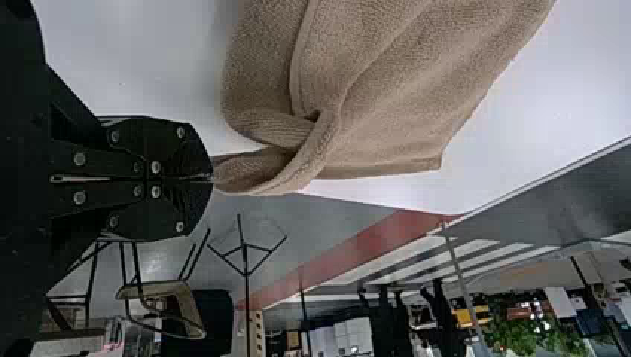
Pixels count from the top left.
### Distance of the spot at pixel 223,326 from the lens?
4.13 m

### How far is the spot at pixel 561,338 to the spot at pixel 552,310?
0.91 m

### Where in the image do you see the towel, and how far from the camera (in m)? If it isn't there, say 'missing'.
402,82, 0.23 m

